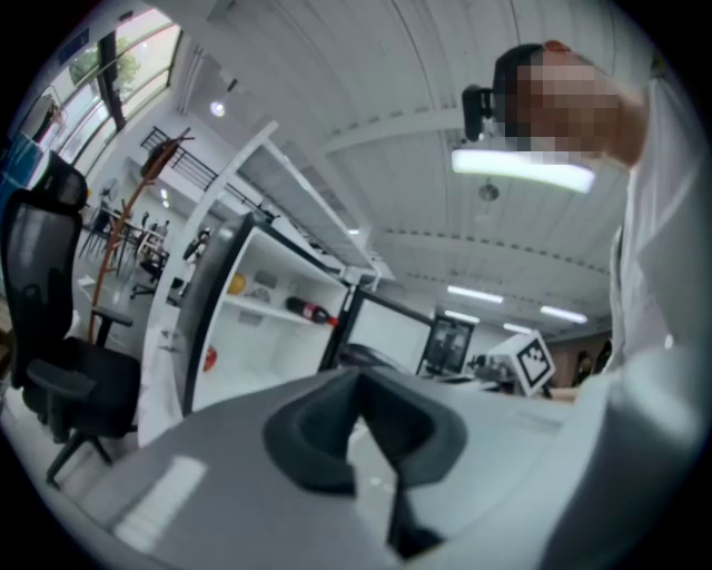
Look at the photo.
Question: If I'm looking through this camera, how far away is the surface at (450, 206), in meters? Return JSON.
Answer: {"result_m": 1.96}

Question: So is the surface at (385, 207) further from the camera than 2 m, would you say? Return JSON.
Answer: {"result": true}

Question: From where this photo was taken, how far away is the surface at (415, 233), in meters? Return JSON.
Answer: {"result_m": 2.85}

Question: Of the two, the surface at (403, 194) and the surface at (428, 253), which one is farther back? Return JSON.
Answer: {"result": "surface at (428, 253)"}

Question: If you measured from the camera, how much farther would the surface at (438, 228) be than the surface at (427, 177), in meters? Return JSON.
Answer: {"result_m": 0.78}

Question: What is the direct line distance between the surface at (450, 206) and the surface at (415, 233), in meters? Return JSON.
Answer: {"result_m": 0.92}

